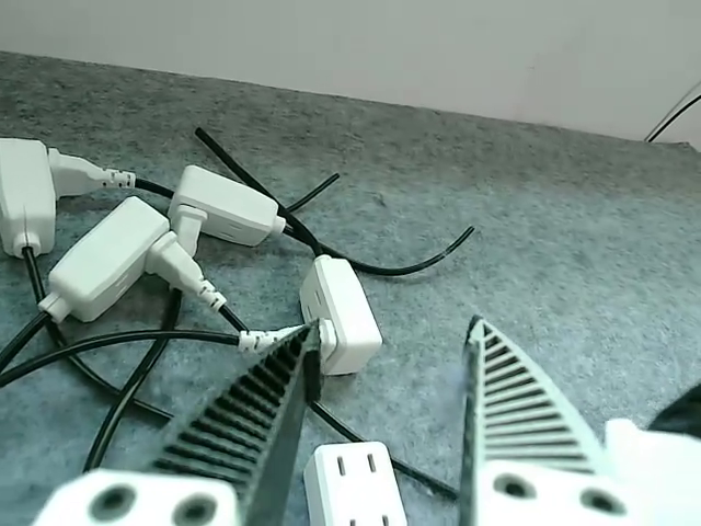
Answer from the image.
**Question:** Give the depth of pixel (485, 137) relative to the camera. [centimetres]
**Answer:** 58.2 centimetres

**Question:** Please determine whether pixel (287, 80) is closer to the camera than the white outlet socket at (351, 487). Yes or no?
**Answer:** no

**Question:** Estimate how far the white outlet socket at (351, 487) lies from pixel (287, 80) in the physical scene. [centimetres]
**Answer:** 39.9 centimetres

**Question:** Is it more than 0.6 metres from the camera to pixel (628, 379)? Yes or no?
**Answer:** no

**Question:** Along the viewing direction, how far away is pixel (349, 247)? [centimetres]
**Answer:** 36.8 centimetres

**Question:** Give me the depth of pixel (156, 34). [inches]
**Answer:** 16.7 inches

